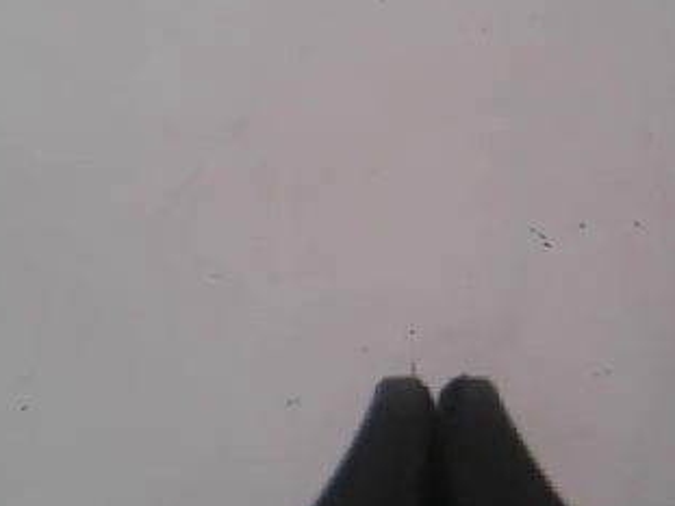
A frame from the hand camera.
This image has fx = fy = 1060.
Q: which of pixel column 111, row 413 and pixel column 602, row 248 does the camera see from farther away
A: Pixel column 602, row 248.
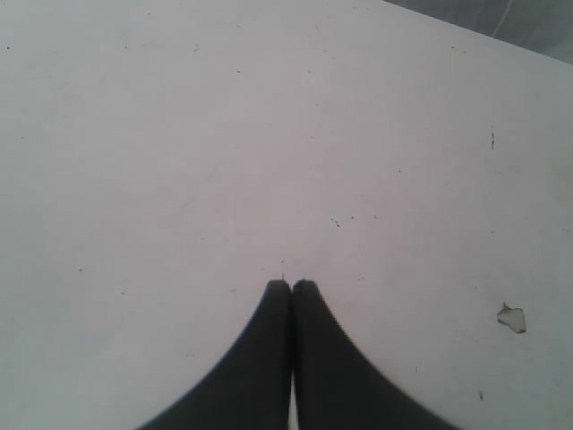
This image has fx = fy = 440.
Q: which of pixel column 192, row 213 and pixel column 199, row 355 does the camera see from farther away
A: Pixel column 192, row 213.
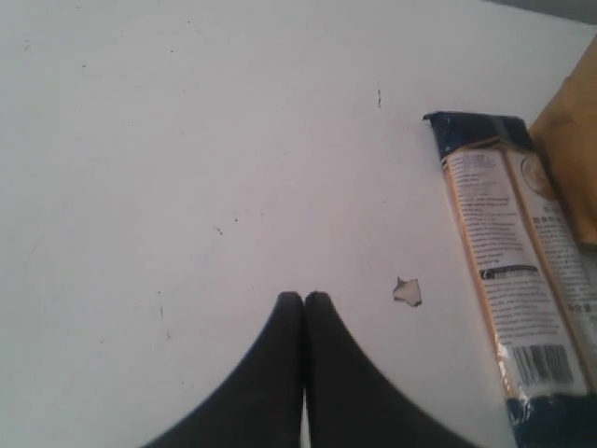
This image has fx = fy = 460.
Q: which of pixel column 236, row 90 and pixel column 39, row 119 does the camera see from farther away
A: Pixel column 236, row 90.
